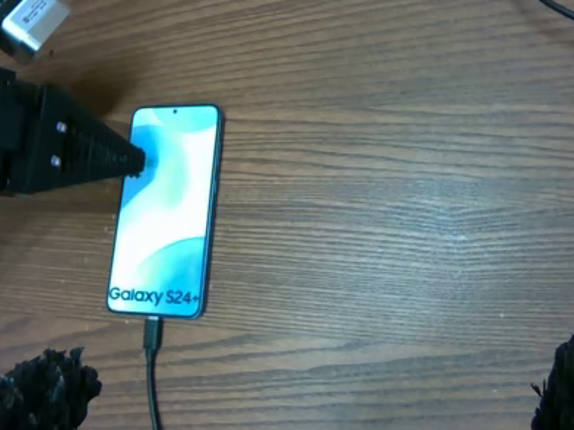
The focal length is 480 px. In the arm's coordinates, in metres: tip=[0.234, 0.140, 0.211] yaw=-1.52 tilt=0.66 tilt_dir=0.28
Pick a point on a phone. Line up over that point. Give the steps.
Phone: pixel (158, 280)
Going straight down, the gripper lands at: (378, 329)
Offset right in the image: about -0.157 m
Offset up in the image: about 0.033 m
Image right, in the arm's axes = (cos(yaw), sin(yaw)) = (cos(-1.52), sin(-1.52)) = (0.051, -0.999)
Image up, in the arm's axes = (-sin(yaw), cos(yaw)) = (0.999, 0.051)
Move = offset right * image right + offset up * image up = -0.157 * (0.051, -0.999) + 0.033 * (0.999, 0.051) = (0.025, 0.159) m
New position = tip + move = (0.234, 0.140) + (0.025, 0.159) = (0.259, 0.299) m
Length of the move = sqrt(0.025^2 + 0.159^2) = 0.161 m
Lined up before the move (within 0.02 m)? 0.161 >= 0.02, so no
